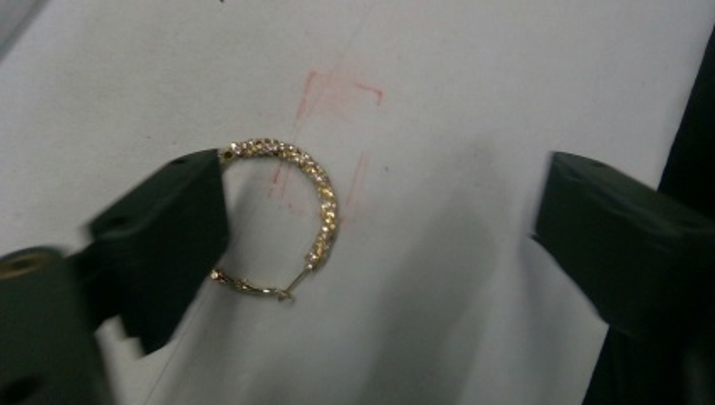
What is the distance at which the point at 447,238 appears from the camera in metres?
0.108

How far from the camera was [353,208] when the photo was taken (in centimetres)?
10.8

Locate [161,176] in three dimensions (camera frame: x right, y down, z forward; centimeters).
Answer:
(-4.2, -0.6, 7.9)

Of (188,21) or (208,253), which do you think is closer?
(208,253)

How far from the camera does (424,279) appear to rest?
4.16 inches

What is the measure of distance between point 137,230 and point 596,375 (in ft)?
0.402

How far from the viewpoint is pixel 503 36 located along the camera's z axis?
122 mm

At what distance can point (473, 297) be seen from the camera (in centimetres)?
10.6

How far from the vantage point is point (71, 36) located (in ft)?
0.367

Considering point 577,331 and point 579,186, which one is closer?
point 579,186

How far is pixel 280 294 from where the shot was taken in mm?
102

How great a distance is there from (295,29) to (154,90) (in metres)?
0.047

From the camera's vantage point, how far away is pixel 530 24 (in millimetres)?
124

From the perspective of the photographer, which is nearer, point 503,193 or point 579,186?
point 579,186

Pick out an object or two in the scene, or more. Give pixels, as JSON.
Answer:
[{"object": "gold hoop earring", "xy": [326, 198]}]

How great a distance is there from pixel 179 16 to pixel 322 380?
118 millimetres

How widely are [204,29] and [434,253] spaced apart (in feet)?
0.326

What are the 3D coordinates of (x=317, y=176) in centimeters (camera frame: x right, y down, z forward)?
(-1.2, -0.8, 10.8)
